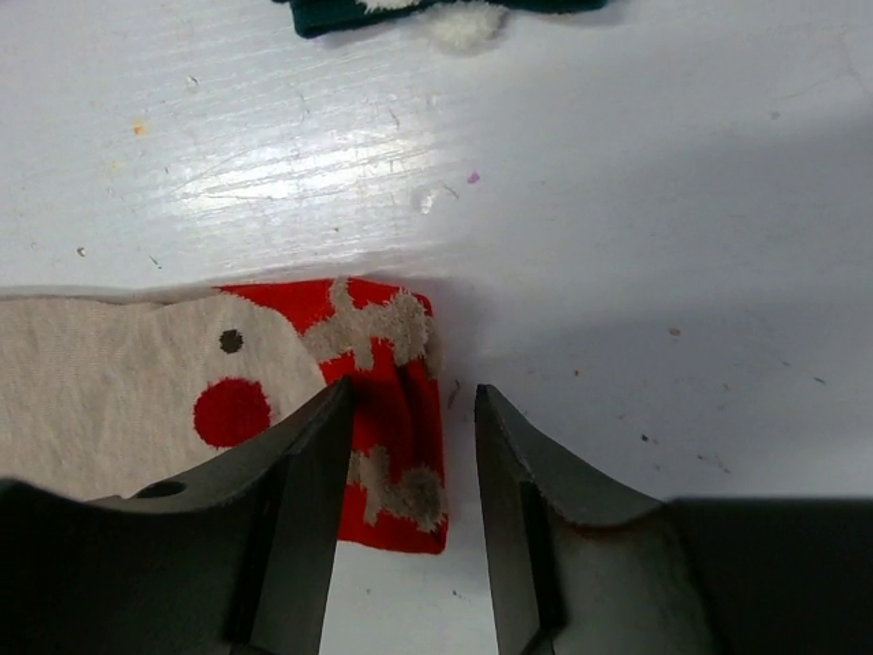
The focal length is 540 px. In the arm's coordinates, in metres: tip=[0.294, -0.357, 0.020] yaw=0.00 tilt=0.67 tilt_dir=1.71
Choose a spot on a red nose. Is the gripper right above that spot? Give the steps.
Red nose: pixel (232, 412)
Going straight down, the gripper lands at: (413, 394)
Offset right in the picture: about -0.059 m
Offset up in the picture: about -0.013 m
Picture right, in the arm's axes = (cos(yaw), sin(yaw)) = (cos(0.00), sin(0.00)) = (1.000, 0.000)
Picture up, in the arm's axes = (-sin(yaw), cos(yaw)) = (0.000, 1.000)
Move = offset right * picture right + offset up * picture up = -0.059 * (1.000, 0.000) + (-0.013) * (0.000, 1.000) = (-0.059, -0.013) m
New position = tip + move = (0.294, -0.357) + (-0.059, -0.013) = (0.235, -0.370) m
Distance to move = sqrt((-0.059)^2 + (-0.013)^2) = 0.060 m
Lined up (within 0.02 m)? 0.060 >= 0.02, so no
